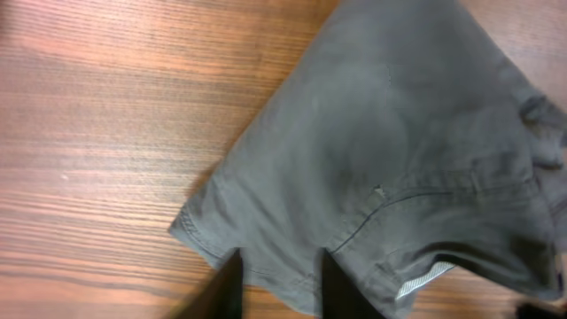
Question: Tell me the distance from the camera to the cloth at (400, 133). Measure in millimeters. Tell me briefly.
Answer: The cloth at (400, 133) sits about 244 mm away.

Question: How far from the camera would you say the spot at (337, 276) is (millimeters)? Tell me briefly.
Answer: Somewhere near 71 mm.

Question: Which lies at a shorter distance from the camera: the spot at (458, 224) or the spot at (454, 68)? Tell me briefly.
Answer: Should be the spot at (454, 68).

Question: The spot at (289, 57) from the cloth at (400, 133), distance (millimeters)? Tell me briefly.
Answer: About 114 mm apart.

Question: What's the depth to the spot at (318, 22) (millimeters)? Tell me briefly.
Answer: Looks like 201 mm.

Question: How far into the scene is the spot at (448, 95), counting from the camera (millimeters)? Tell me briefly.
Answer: About 229 mm from the camera.

